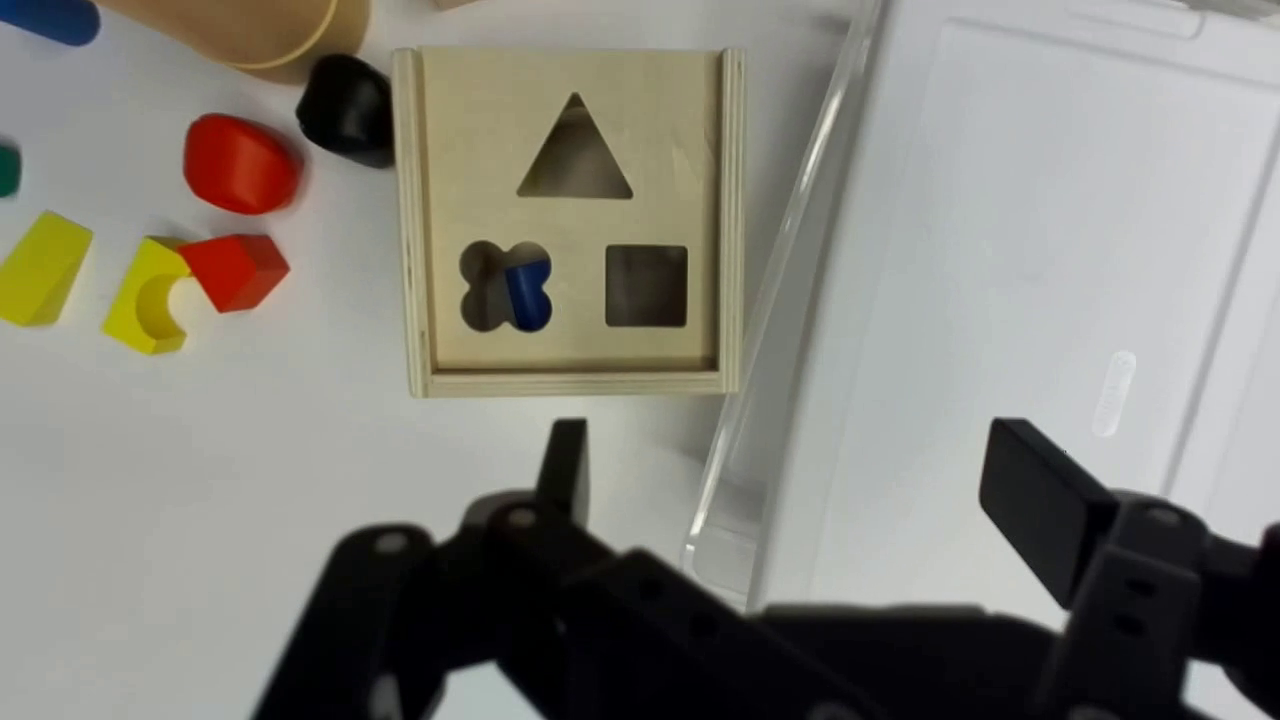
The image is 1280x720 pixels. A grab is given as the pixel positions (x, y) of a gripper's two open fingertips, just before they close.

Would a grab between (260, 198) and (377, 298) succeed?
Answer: No

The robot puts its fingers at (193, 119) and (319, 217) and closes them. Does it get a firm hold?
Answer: Yes

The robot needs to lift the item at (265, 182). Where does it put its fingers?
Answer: [[181, 197], [335, 191]]

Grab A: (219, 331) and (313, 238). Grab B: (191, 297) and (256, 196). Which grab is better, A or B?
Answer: A

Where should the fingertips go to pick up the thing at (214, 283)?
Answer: [[186, 208], [293, 327]]

